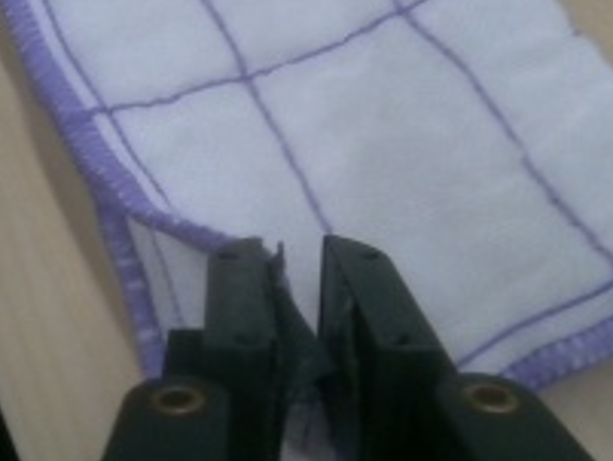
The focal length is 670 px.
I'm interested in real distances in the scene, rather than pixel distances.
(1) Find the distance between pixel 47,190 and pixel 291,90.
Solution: ~6.3cm
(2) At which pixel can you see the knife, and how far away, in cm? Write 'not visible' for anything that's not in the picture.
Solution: not visible
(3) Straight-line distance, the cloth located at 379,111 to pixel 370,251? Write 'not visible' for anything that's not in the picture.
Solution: ~7.3cm
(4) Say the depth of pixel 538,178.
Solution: ~15.8cm
